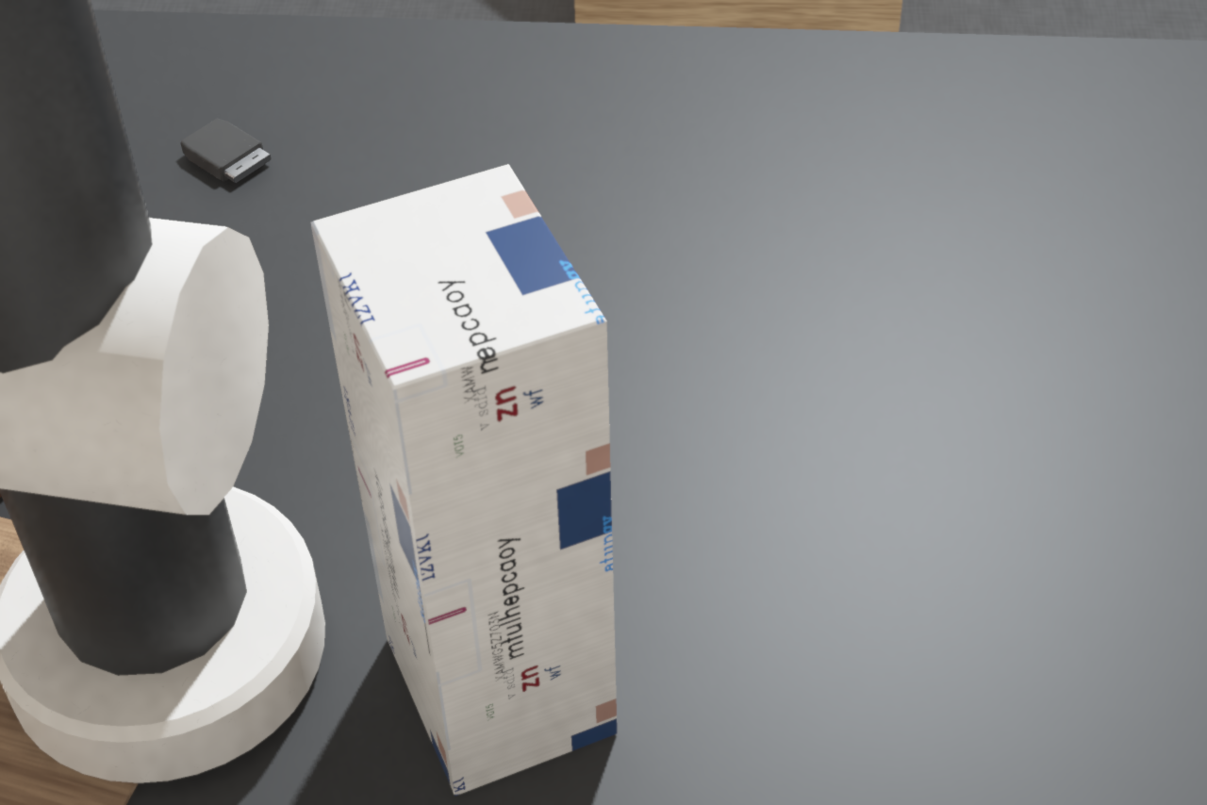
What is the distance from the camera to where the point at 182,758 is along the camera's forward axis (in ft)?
2.132

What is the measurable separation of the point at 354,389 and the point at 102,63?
0.130 meters

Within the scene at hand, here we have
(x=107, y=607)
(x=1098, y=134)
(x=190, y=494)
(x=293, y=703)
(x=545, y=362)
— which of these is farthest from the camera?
(x=1098, y=134)

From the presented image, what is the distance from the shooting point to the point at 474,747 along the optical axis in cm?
64.0

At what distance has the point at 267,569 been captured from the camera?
683mm

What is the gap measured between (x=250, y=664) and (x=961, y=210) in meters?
0.411

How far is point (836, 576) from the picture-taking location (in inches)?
28.42

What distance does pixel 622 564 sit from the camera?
2.389 ft

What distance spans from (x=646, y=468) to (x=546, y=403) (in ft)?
0.775

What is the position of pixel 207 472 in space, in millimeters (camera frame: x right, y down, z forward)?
(-125, 22, 576)

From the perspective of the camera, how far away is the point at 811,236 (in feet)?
2.814

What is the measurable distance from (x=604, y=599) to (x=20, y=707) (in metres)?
0.216

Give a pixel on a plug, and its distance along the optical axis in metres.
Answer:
[224, 151], 0.894 metres

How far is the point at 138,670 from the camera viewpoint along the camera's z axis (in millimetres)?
650

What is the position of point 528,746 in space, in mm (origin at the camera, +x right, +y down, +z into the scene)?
(-27, 123, 654)

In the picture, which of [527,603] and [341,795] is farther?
[341,795]

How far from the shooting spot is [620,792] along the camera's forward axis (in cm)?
65.8
